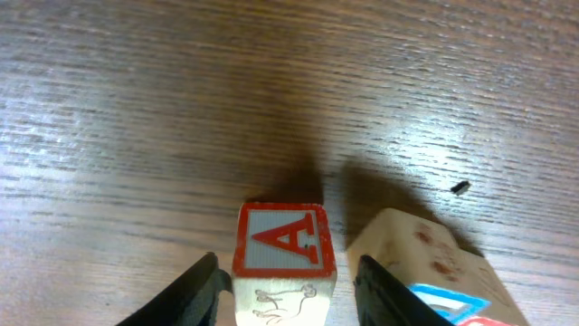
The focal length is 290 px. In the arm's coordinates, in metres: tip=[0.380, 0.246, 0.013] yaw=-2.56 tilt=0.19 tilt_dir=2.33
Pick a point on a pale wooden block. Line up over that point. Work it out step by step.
Pale wooden block: pixel (284, 274)
Spot straight below the gripper: (286, 270)
Error right in the picture ≈ -0.001 m
Error up in the picture ≈ 0.010 m
Picture right, in the arm's axes = (cos(yaw), sin(yaw)) = (cos(-2.56), sin(-2.56)) = (-0.836, -0.549)
Picture up, in the arm's axes = (-sin(yaw), cos(yaw)) = (0.549, -0.836)
Move = error right × picture right + error up × picture up = -0.001 × (-0.836, -0.549) + 0.010 × (0.549, -0.836) = (0.006, -0.008) m
Goal = tip + move = (0.380, 0.246) + (0.006, -0.008) = (0.386, 0.238) m
Length of the move = √(0.006² + (-0.008)²) = 0.010 m
Lined up before the move (within 0.02 m)? 0.010 < 0.02, so yes
